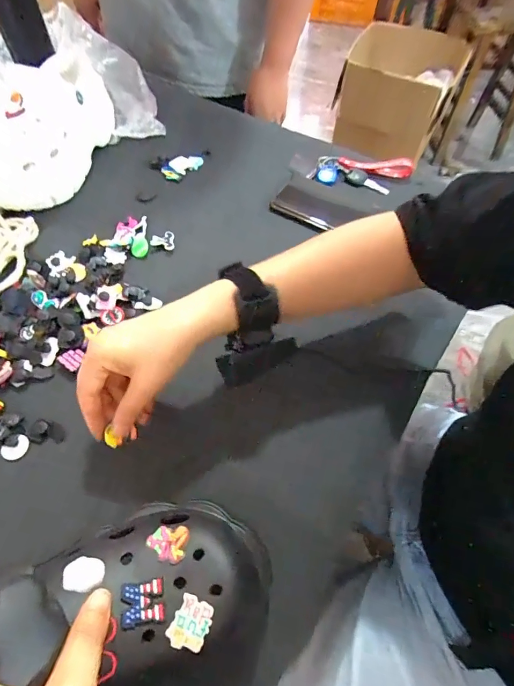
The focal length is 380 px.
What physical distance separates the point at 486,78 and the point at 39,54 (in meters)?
2.198

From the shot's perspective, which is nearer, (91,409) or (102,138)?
(91,409)

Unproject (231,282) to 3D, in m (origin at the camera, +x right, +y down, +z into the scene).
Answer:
(-0.021, -0.044, 0.308)

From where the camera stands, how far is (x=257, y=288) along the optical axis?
308 mm

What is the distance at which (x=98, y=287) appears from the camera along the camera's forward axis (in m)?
0.434

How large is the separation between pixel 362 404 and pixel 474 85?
2.291 meters

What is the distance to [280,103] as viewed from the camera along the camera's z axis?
0.889m

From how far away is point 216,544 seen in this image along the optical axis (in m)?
0.245

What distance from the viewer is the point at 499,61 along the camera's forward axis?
77.24 inches

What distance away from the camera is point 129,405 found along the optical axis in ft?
0.988

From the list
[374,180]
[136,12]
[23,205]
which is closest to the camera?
[23,205]

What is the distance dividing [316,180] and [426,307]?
0.811ft

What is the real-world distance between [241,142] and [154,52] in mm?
392

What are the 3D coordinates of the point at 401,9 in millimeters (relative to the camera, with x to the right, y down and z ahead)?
(708, -1620, 2107)

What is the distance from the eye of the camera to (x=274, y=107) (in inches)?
35.71

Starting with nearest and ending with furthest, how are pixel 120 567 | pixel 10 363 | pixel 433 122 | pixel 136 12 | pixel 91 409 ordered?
1. pixel 120 567
2. pixel 91 409
3. pixel 10 363
4. pixel 136 12
5. pixel 433 122

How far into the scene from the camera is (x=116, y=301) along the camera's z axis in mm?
433

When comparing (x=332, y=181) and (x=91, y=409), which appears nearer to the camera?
(x=91, y=409)

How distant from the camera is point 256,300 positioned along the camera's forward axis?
0.305m

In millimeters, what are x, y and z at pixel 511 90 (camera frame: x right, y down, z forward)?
(1218, -1182, 2022)

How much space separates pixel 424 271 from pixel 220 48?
73.8 cm

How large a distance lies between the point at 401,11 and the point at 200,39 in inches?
73.99

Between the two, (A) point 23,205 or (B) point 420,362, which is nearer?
(B) point 420,362
